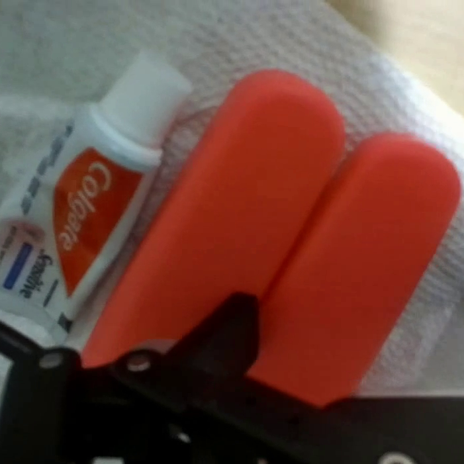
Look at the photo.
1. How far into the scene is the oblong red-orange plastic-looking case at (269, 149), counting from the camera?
13.2cm
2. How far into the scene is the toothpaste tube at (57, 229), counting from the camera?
14.6cm
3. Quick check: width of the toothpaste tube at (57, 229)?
3.2cm
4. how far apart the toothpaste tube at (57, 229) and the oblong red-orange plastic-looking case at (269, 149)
6.9cm
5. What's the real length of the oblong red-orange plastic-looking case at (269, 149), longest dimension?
8.4cm
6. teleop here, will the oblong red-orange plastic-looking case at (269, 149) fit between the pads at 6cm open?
yes
